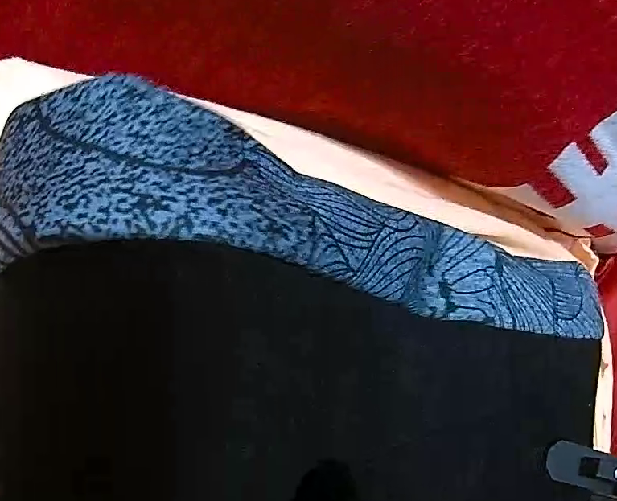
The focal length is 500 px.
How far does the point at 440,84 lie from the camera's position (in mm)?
208

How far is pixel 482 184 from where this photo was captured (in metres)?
0.302

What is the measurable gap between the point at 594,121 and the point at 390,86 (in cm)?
12.6

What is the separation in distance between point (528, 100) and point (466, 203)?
0.101 metres

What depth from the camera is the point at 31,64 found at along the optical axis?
0.165 m

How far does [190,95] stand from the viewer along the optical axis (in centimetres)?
20.9

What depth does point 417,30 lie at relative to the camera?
17.8 centimetres

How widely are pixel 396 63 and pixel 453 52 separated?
0.081ft

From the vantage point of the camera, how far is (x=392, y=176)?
276mm

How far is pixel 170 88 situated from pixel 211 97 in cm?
1.9

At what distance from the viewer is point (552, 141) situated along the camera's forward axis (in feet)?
0.817

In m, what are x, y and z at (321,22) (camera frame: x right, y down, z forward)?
(0.009, -0.086, 0.173)

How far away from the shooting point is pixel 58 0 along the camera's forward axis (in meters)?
0.144

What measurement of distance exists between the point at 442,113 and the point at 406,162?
0.055m

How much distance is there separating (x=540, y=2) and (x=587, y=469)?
0.199 metres

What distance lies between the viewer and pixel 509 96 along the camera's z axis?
21.7cm

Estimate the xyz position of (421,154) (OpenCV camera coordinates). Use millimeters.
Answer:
(64, -54, 272)

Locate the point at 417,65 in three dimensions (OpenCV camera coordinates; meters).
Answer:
(0.048, -0.078, 0.197)
